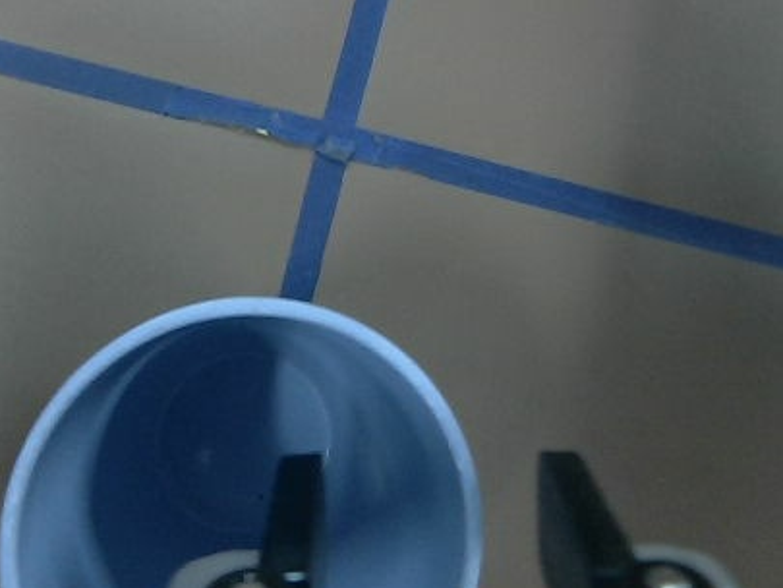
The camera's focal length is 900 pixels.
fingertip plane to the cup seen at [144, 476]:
2.6 inches
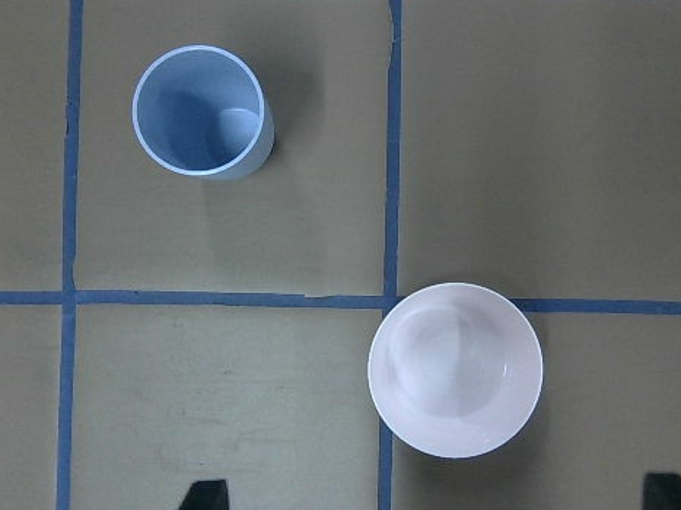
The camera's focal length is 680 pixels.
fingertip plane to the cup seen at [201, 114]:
13.7 inches
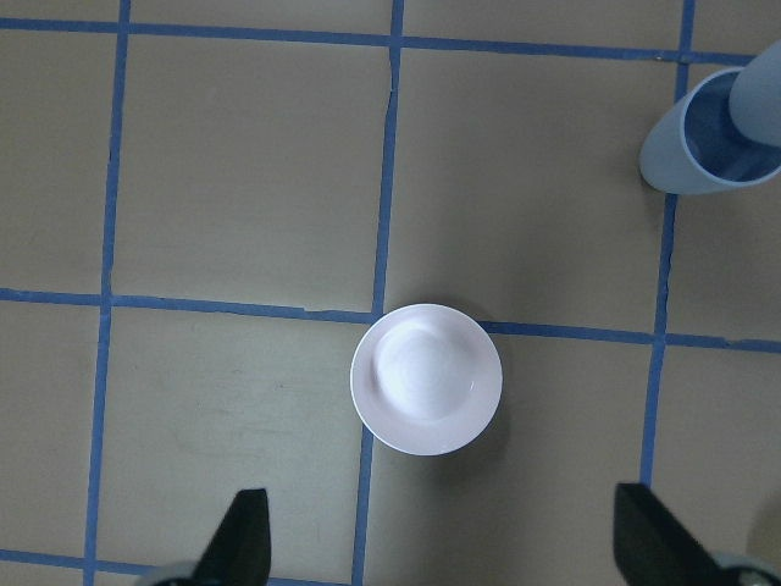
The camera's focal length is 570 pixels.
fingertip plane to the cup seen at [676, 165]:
10.3 inches
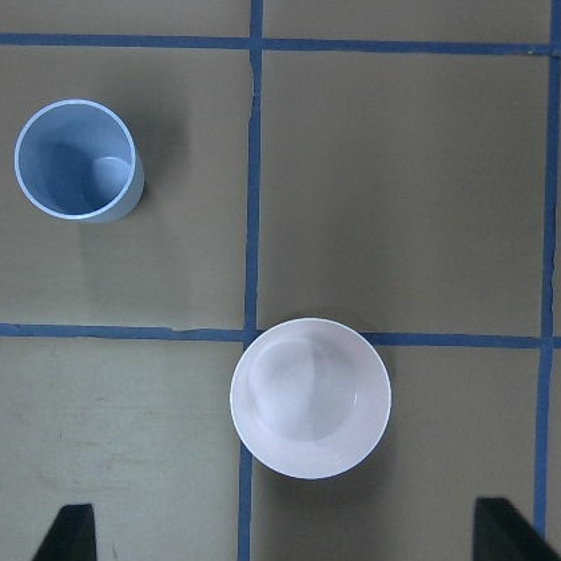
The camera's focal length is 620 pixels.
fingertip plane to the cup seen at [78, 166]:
13.7 inches
